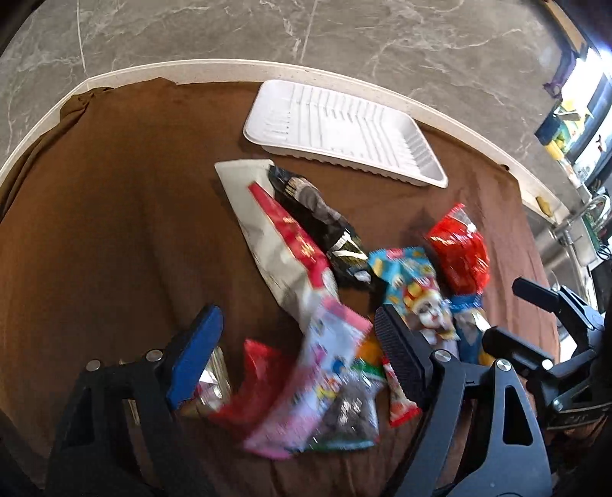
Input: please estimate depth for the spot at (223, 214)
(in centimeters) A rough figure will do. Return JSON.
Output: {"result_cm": 25}
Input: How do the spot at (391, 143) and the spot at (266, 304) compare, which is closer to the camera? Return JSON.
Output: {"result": "spot at (266, 304)"}
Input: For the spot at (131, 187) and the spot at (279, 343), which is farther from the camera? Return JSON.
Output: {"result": "spot at (131, 187)"}
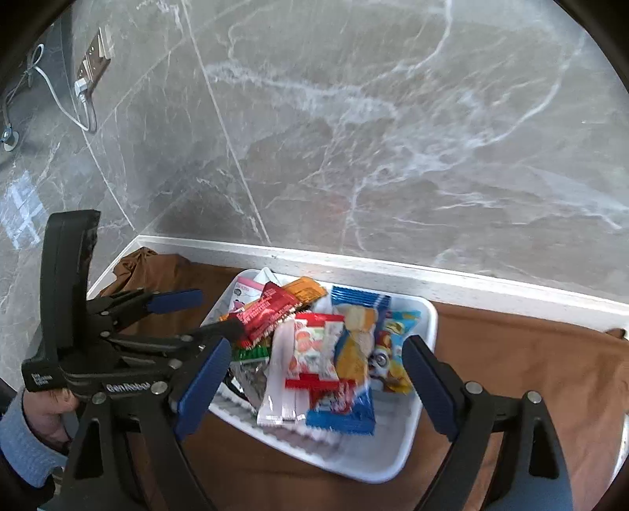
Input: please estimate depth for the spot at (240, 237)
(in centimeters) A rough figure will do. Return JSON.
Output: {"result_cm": 34}
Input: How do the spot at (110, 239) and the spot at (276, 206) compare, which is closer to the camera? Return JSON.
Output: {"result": "spot at (276, 206)"}
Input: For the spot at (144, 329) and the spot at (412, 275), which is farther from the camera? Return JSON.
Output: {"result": "spot at (144, 329)"}
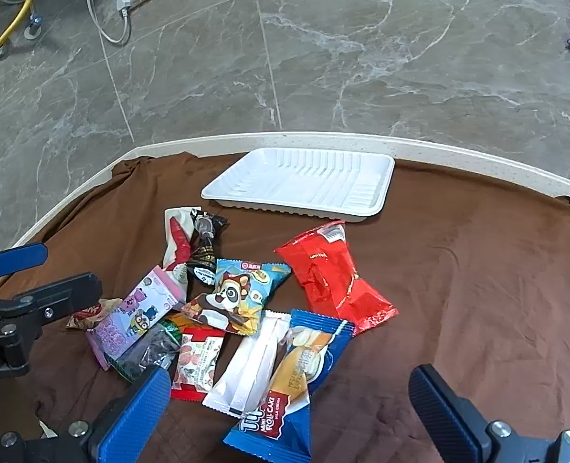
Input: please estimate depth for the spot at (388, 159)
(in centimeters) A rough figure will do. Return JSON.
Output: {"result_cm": 46}
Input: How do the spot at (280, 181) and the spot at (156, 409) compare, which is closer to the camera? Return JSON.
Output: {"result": "spot at (156, 409)"}
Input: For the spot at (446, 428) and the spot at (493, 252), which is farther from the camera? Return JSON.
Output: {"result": "spot at (493, 252)"}
